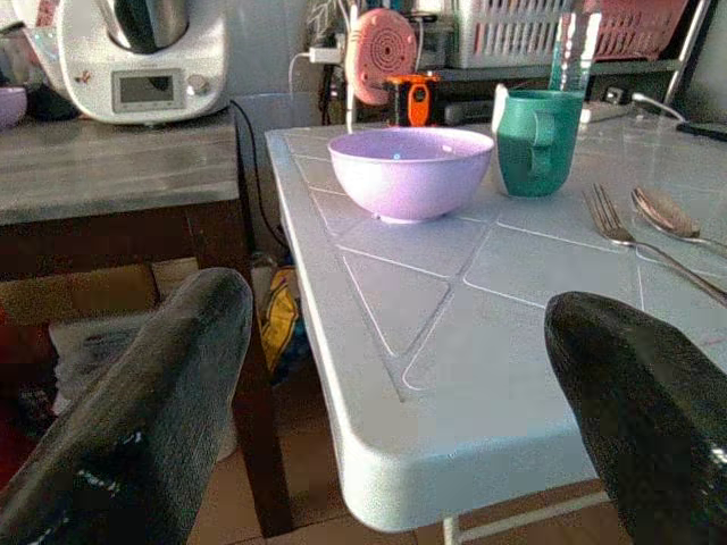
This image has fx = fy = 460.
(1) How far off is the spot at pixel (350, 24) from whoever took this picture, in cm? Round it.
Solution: around 75 centimetres
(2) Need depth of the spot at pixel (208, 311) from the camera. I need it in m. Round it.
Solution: around 0.08 metres
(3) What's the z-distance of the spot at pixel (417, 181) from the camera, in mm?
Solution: around 344 millimetres
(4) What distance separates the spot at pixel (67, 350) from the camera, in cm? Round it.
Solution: around 101 centimetres
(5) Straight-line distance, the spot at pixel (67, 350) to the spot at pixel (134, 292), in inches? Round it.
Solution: around 8 inches
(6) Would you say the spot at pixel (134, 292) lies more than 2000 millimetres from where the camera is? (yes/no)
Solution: no
